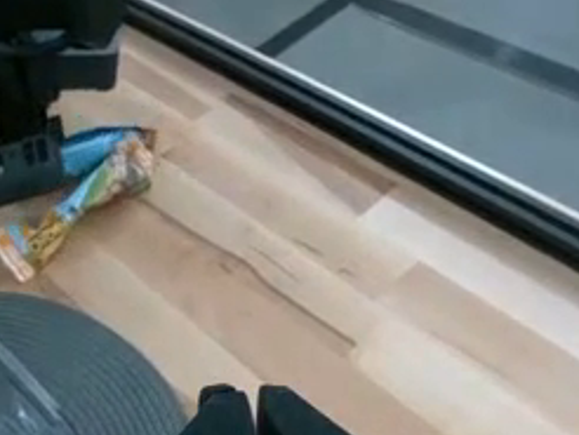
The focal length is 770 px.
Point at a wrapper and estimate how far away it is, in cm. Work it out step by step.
Pixel: (27, 243)
Opposite edges: (5, 260), (149, 149)
Size in the image = sqrt((149 - 5)^2 + (260 - 149)^2) = 182 px
Actual size: about 13.6 cm
Distance from the camera = focal length * actual size / size in the image = 770 * 13.6 / 182 = 57.5 cm
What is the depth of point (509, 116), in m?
1.727
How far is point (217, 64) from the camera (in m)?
0.649
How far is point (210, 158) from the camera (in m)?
0.590
